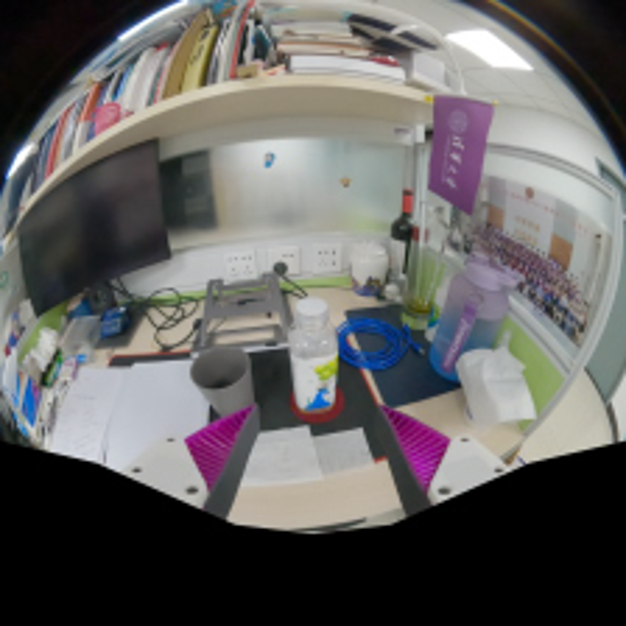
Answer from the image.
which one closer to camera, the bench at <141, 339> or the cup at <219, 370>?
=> the cup
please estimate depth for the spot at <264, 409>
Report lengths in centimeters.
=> 35.7 cm
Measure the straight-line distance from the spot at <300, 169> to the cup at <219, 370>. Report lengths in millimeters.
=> 489 mm
